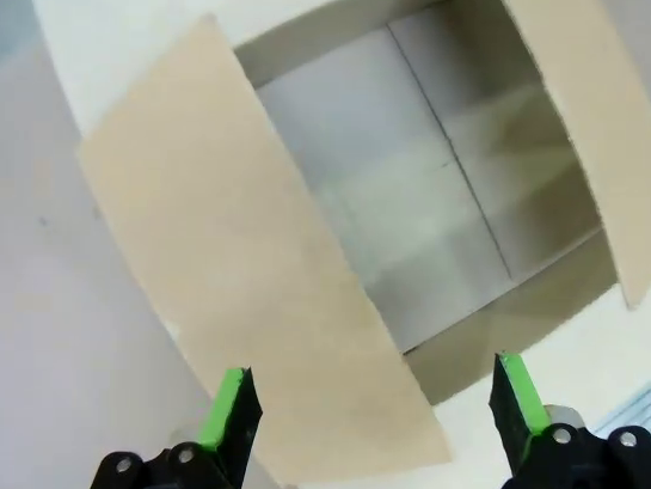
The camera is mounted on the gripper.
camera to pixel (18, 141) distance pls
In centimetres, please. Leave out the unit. 32.1
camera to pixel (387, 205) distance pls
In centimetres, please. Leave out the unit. 34.2
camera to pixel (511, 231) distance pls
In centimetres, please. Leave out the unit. 35.1
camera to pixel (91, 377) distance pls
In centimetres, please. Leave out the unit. 34.6
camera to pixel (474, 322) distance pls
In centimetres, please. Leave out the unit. 34.0
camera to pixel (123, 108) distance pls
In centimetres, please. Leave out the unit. 20.9
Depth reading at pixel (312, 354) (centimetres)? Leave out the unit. 21.3
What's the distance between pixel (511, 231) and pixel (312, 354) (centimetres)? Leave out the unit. 22.7
